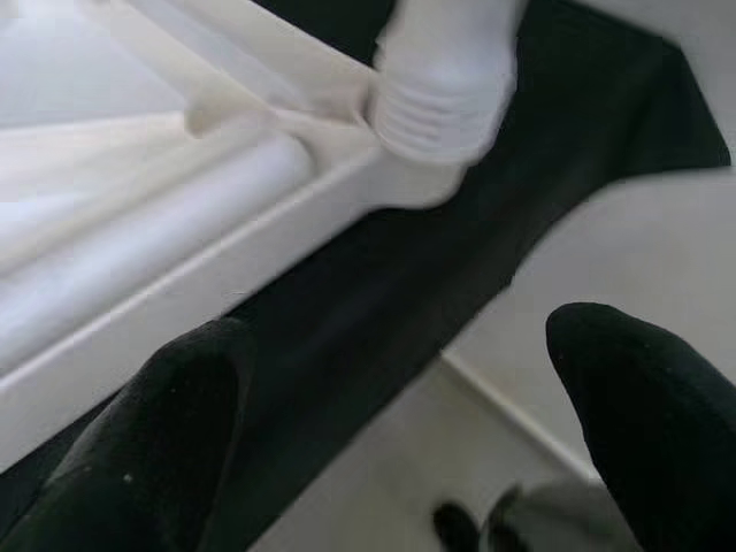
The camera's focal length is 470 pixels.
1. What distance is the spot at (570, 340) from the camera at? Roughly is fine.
9 centimetres.
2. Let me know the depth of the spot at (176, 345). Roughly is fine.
8 centimetres.
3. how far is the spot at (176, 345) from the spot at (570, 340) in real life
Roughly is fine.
7 centimetres.
